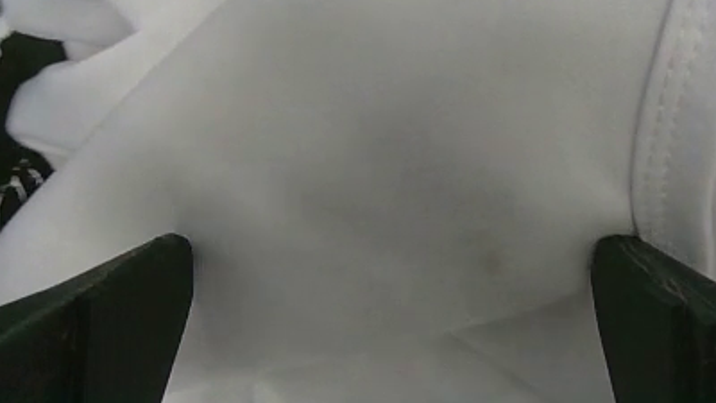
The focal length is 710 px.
1. Is the fabric at (426, 15) beyond where the jaws end up after a 4 centimetres advance along their pointing direction?
No
